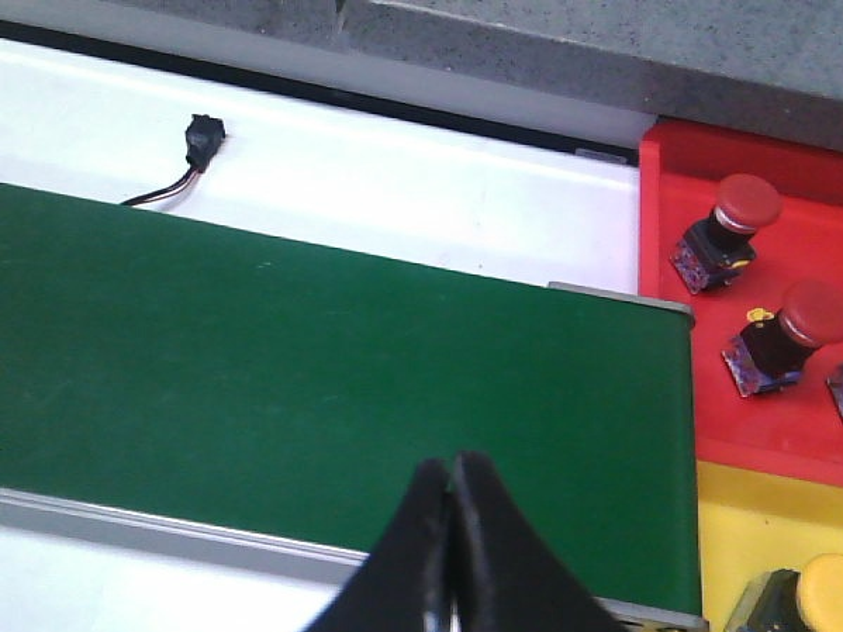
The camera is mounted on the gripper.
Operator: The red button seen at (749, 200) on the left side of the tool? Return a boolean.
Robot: False
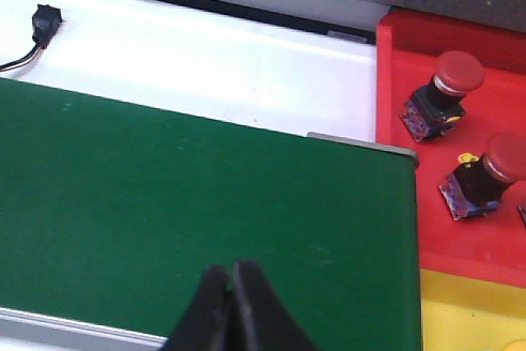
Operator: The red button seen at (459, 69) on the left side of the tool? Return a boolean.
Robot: False
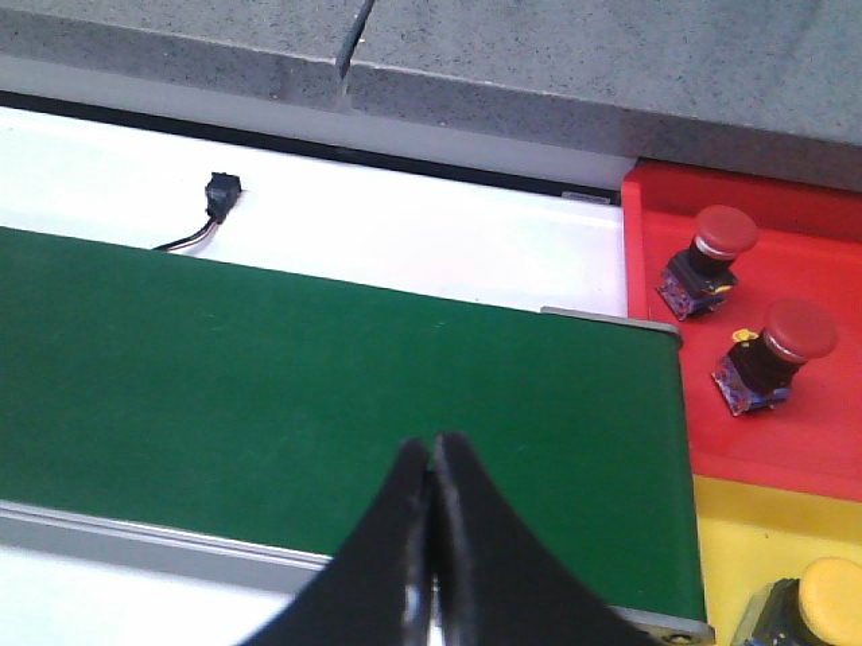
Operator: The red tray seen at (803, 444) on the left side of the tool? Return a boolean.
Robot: False
